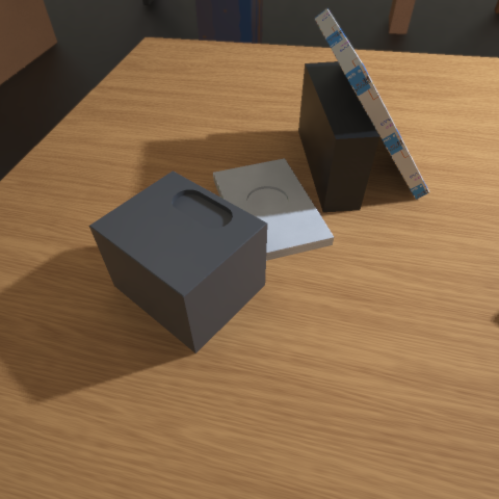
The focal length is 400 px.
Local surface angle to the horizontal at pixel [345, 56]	35 degrees
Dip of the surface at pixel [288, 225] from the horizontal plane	0 degrees
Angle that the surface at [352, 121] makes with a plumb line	90 degrees
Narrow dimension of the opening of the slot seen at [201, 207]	2cm
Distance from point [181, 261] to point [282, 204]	15cm
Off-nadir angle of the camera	42 degrees
